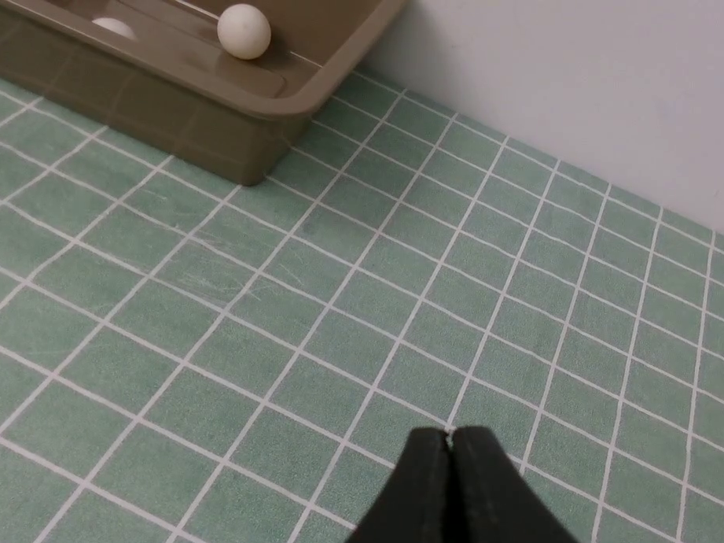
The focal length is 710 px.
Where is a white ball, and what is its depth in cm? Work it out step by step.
Pixel: (242, 26)
Edges: (217, 31), (270, 31)
Apparent span = 270 − 217 = 53 px
Real span ≈ 4.0 cm
Distance = focal length × real span ÷ apparent span = 710 × 4.0 ÷ 53 = 53.6 cm
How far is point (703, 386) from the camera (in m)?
0.49
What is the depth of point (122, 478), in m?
0.34
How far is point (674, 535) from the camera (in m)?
0.41
